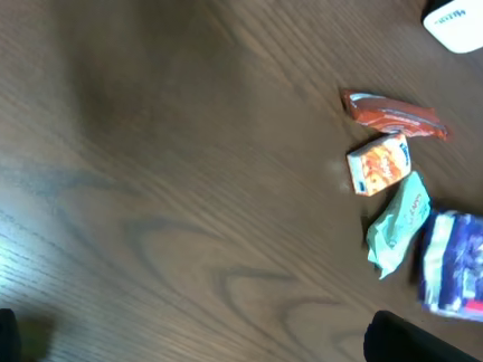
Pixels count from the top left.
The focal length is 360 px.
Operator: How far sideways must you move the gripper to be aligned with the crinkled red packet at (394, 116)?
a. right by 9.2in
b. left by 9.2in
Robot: a. right by 9.2in
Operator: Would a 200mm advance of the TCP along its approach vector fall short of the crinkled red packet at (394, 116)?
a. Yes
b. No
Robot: a. Yes
